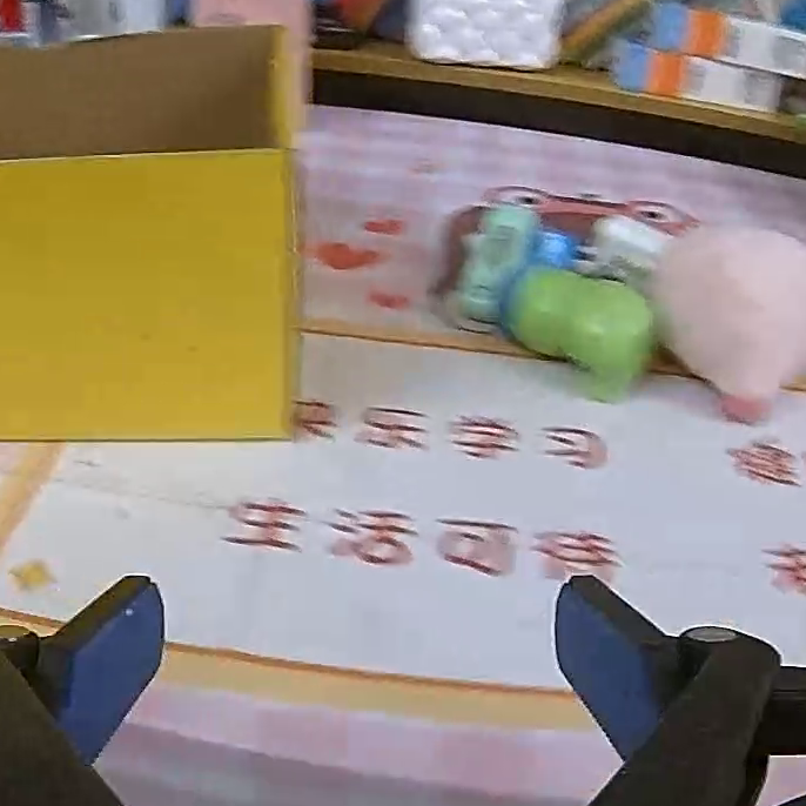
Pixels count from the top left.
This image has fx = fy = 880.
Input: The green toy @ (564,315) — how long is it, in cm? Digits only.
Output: 7.0
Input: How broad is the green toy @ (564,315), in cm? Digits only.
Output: 4.4
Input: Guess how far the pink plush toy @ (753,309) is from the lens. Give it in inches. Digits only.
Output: 13.5
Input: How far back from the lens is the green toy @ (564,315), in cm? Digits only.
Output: 37.4
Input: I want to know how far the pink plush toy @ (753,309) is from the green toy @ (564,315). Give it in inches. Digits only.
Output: 3.3
